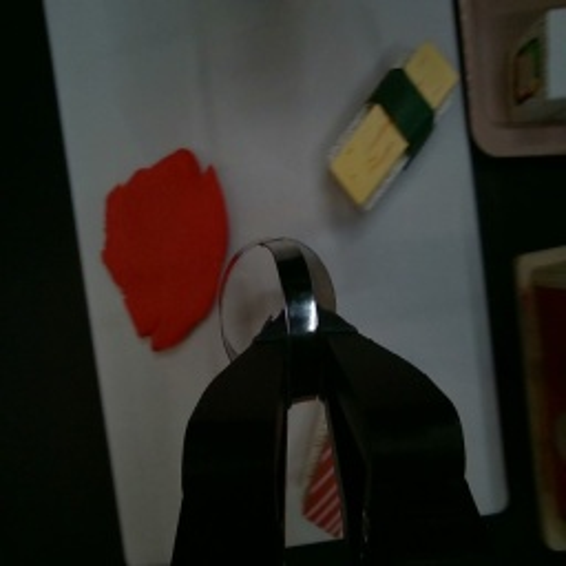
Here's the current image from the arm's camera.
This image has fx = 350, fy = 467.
<question>Wedging a spacer between the dough and the yellow-and-green block located at <394, 133>, should it be placed just right or left of the yellow-and-green block located at <394, 133> in the image?</question>
<answer>Left</answer>
<question>Which way could the dough slide in the image and risk hitting the yellow-and-green block located at <394, 133>, right or left?</question>
<answer>Right</answer>
